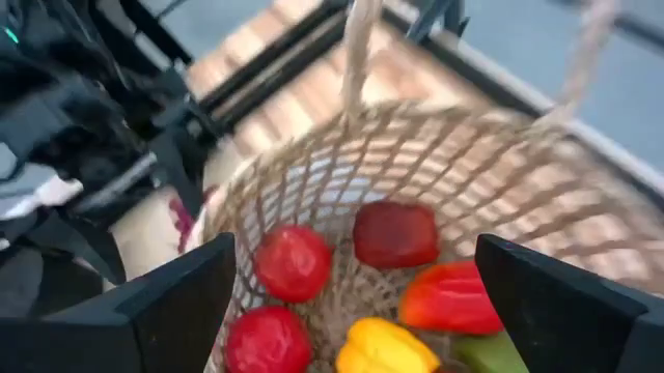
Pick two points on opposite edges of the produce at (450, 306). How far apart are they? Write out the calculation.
Physical span ≈ 6.0 cm
Opposite edges: (450, 263), (450, 332)
Apparent span = 332 - 263 = 69 px
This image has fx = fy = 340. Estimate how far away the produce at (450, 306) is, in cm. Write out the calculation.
Depth = focal length * physical span / apparent span = 340 * 6.0 / 69 = 29.6 cm
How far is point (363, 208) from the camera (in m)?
0.347
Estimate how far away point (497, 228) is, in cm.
31.8
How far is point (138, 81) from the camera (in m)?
0.429
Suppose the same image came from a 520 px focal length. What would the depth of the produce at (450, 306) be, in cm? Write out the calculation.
Depth = focal length * physical span / apparent span = 520 * 6.0 / 69 = 45.2 cm
